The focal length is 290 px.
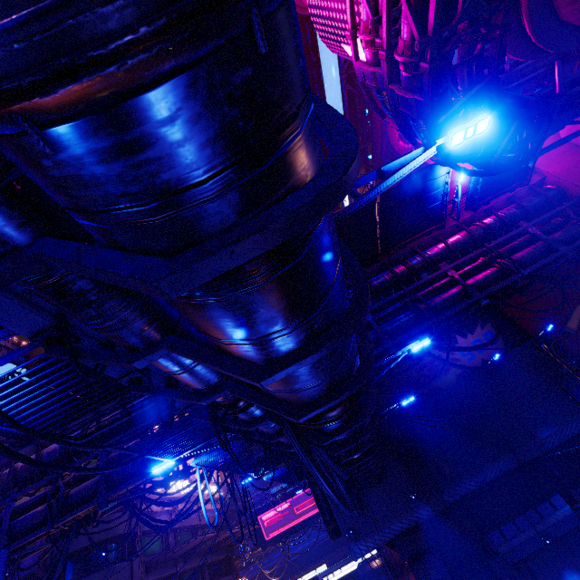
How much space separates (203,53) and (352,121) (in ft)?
124

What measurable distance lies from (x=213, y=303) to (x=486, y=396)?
26.4 metres

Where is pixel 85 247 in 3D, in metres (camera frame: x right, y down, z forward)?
(-1.26, -0.26, 1.79)

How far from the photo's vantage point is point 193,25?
91cm

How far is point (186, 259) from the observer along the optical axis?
1.47 metres

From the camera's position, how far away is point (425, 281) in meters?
15.4

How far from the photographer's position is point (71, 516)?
13.1 meters

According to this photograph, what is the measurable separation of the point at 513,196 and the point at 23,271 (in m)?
22.0

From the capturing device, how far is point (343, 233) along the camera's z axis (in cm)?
1460

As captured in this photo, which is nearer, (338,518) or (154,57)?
(154,57)

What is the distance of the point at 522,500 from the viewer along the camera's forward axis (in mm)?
19531

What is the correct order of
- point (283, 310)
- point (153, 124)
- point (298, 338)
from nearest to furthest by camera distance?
point (153, 124)
point (283, 310)
point (298, 338)

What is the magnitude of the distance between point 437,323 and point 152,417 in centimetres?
1260

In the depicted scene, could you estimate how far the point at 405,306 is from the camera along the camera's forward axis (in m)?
15.9

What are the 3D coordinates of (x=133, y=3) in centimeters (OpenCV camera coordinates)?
(-48, -87, 88)

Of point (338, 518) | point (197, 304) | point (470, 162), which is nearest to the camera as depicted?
point (197, 304)

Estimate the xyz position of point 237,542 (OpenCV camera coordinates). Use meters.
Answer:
(-1.88, 9.12, 10.48)

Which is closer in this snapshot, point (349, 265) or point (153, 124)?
point (153, 124)

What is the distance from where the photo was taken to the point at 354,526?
19.1 metres

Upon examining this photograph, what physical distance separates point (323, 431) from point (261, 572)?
65398 mm

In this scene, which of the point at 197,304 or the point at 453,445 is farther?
the point at 453,445

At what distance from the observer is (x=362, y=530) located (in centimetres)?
1891

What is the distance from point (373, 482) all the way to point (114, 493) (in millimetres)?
15402
